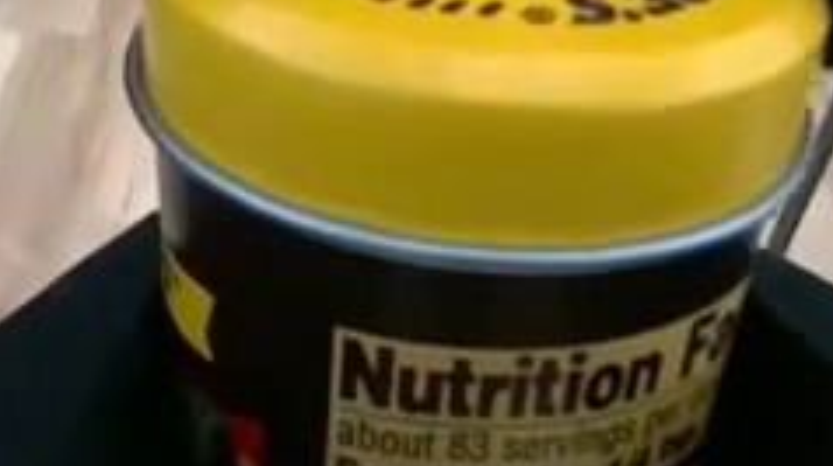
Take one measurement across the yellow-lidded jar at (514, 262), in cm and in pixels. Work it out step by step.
True span ≈ 4.0 cm
Opposite edges: (164, 266), (745, 260)
Span in pixels = sqrt((745 - 164)^2 + (266 - 260)^2) = 581 px
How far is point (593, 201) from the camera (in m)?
0.067
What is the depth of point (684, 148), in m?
0.067
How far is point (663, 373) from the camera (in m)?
0.076
